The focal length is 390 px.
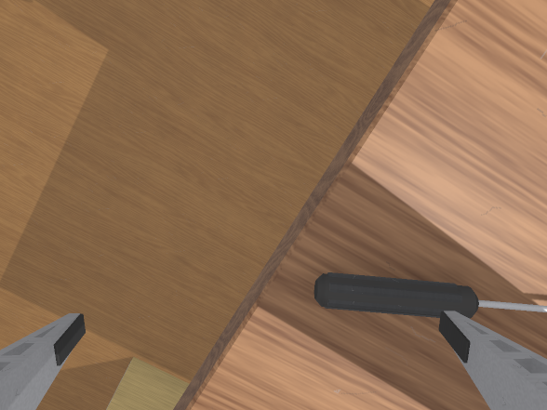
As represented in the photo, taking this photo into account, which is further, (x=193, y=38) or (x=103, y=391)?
(x=103, y=391)

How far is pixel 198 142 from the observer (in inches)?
34.28

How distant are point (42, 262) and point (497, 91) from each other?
1.014 meters

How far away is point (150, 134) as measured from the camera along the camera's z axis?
863 mm

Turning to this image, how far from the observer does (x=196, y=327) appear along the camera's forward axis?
38.70 inches

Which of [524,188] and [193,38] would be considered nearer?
[524,188]

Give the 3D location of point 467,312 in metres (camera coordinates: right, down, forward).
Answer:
(0.090, 0.050, 0.185)

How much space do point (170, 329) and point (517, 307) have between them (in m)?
0.915

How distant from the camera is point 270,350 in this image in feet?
0.672

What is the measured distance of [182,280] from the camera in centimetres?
95.0

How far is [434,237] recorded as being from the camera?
19.2cm

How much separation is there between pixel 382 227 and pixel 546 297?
0.308ft

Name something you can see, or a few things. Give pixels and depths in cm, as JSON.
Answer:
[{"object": "screwdriver", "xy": [405, 297], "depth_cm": 18.2}]

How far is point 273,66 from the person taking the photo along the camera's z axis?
2.744ft

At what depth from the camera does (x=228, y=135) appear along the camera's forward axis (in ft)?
2.850

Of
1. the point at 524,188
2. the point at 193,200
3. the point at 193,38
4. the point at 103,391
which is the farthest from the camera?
the point at 103,391

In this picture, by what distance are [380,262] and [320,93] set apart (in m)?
0.713

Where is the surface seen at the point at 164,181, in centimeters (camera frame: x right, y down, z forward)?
(-25.0, -5.3, 89.0)
